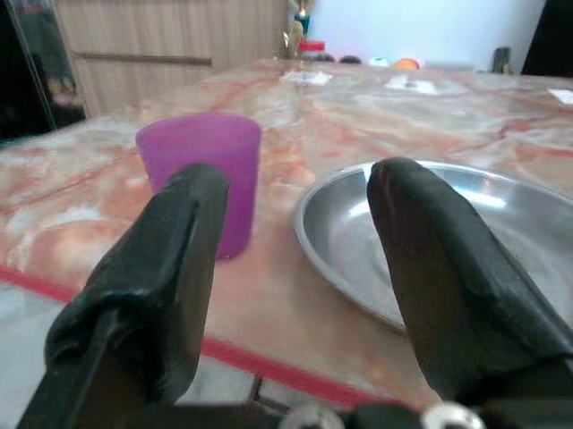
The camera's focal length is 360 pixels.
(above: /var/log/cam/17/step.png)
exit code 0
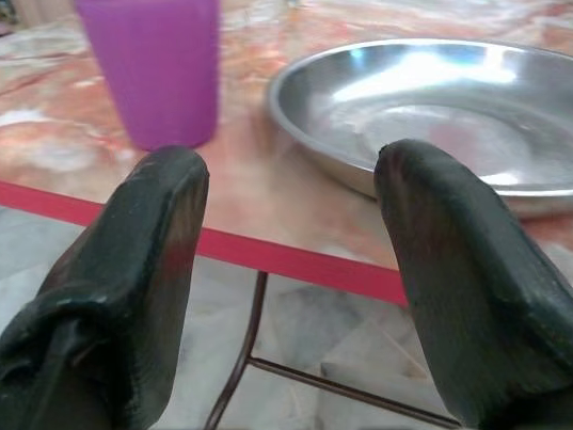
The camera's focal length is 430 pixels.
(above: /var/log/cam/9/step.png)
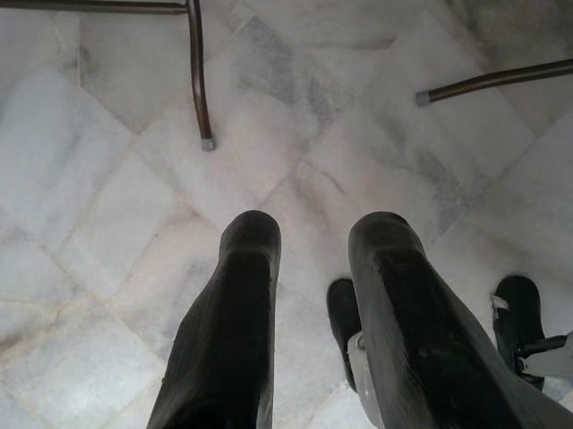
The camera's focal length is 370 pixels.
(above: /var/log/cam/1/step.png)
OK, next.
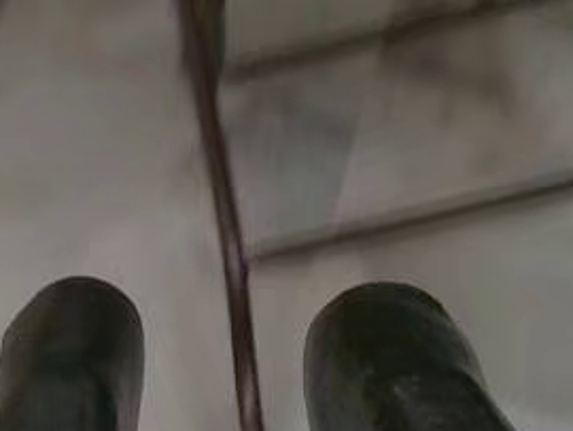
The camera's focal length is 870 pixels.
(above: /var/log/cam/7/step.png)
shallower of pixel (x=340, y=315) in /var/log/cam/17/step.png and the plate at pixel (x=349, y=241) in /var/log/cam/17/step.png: Pixel (x=340, y=315) in /var/log/cam/17/step.png
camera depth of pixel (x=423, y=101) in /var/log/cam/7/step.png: 102.3 cm
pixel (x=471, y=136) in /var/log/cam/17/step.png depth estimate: 43.9 cm
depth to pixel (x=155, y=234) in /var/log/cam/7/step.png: 93.5 cm
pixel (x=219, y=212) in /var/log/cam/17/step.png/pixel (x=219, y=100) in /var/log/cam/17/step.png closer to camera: Pixel (x=219, y=212) in /var/log/cam/17/step.png
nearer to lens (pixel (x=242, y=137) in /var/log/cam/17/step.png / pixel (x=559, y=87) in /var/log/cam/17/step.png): Pixel (x=242, y=137) in /var/log/cam/17/step.png
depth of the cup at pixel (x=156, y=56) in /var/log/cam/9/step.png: 19.6 cm
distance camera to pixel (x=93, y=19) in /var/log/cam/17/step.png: 104.9 cm
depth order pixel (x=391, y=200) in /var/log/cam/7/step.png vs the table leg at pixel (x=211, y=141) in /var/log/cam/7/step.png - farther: Pixel (x=391, y=200) in /var/log/cam/7/step.png
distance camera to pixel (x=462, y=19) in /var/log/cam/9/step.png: 44.4 cm
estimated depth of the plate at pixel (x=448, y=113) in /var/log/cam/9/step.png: 25.7 cm
